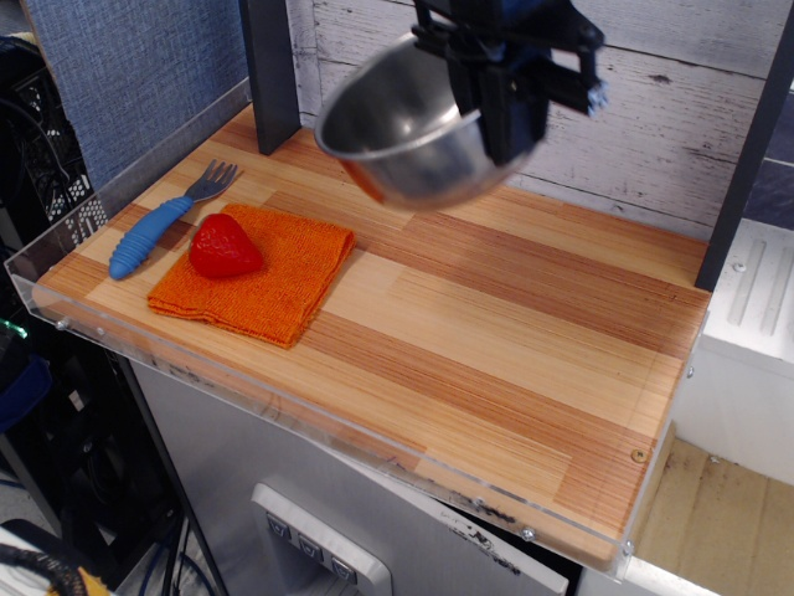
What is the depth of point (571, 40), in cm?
27.0
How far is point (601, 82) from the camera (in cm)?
28.0
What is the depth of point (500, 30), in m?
0.28
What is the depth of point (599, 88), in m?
0.28
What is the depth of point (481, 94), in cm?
32.5
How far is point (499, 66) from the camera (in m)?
0.30
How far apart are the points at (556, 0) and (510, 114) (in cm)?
4.6
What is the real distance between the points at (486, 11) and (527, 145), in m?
0.07
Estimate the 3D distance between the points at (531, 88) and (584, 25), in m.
0.03
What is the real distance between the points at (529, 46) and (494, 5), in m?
0.02
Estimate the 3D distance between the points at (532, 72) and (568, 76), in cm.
1.5
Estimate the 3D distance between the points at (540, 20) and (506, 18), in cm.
1.3
